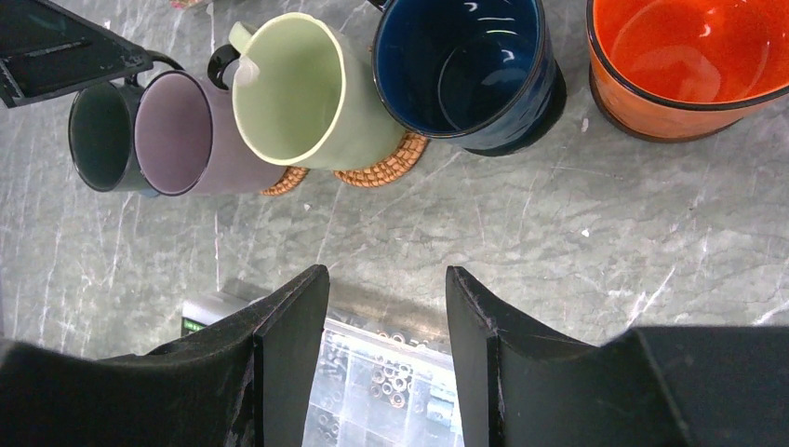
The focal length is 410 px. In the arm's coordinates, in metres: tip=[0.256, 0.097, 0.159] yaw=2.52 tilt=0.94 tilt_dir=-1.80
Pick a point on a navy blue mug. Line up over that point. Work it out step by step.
Navy blue mug: at (469, 79)
Going straight down, the gripper lands at: (495, 242)
Offset right in the image ~ -0.015 m
Offset up in the image ~ 0.111 m
Image right, in the arm's axes = (cos(yaw), sin(yaw)) = (cos(2.52), sin(2.52)) = (-0.813, 0.582)
Image up, in the arm's axes = (-sin(yaw), cos(yaw)) = (-0.582, -0.813)
Move = offset right * image right + offset up * image up = -0.015 * (-0.813, 0.582) + 0.111 * (-0.582, -0.813) = (-0.052, -0.099) m
Target = tip + move = (0.256, 0.097) + (-0.052, -0.099) = (0.204, -0.002) m
Length of the move = sqrt((-0.052)**2 + (-0.099)**2) = 0.112 m
Lined up before moving (within 0.02 m)? 0.112 >= 0.02, so no
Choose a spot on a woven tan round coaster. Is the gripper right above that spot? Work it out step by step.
Woven tan round coaster: at (370, 177)
Going straight down, the gripper lands at: (495, 242)
Offset right in the image ~ -0.096 m
Offset up in the image ~ 0.048 m
Image right, in the arm's axes = (cos(yaw), sin(yaw)) = (cos(2.52), sin(2.52)) = (-0.813, 0.582)
Image up, in the arm's axes = (-sin(yaw), cos(yaw)) = (-0.582, -0.813)
Move = offset right * image right + offset up * image up = -0.096 * (-0.813, 0.582) + 0.048 * (-0.582, -0.813) = (0.050, -0.095) m
Target = tip + move = (0.256, 0.097) + (0.050, -0.095) = (0.306, 0.002) m
Length of the move = sqrt(0.050**2 + (-0.095)**2) = 0.107 m
Lined up (within 0.02 m)? 0.107 >= 0.02, so no
